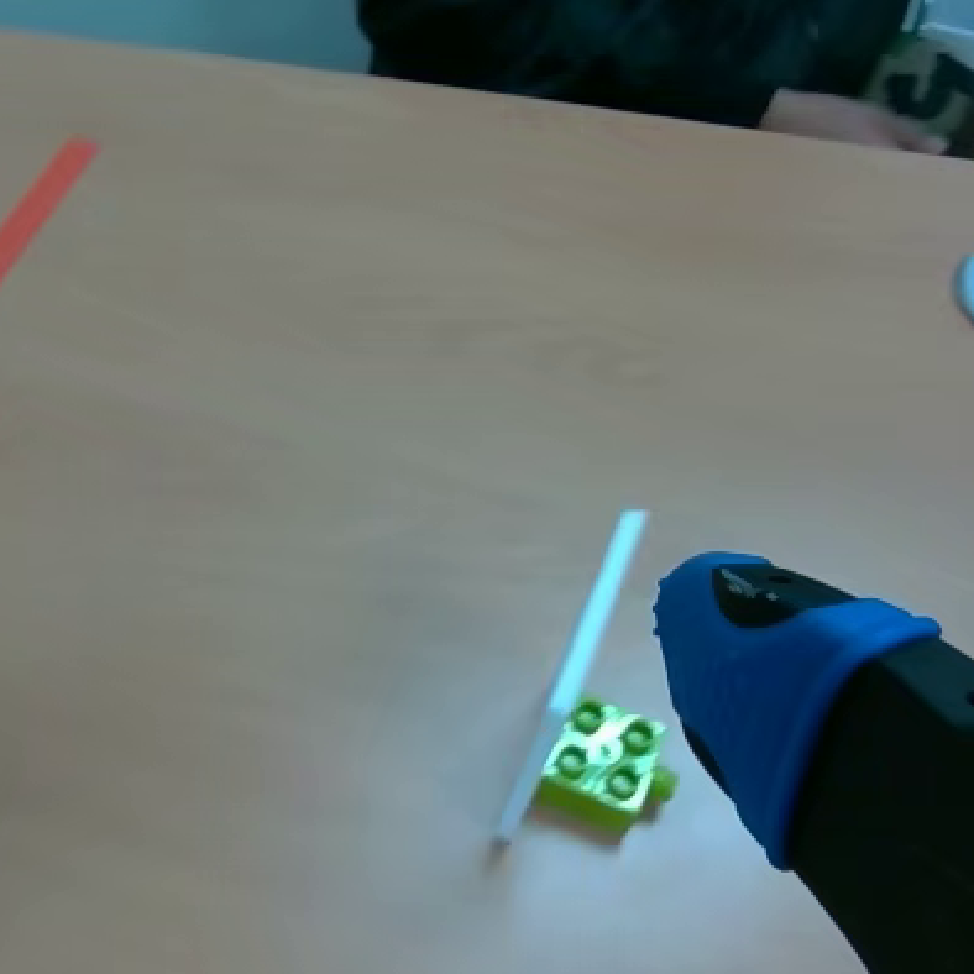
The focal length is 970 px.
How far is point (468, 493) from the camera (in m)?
0.383
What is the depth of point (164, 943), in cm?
29.4
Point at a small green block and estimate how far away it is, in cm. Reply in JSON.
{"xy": [604, 777], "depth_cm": 30.3}
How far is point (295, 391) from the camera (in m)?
0.415
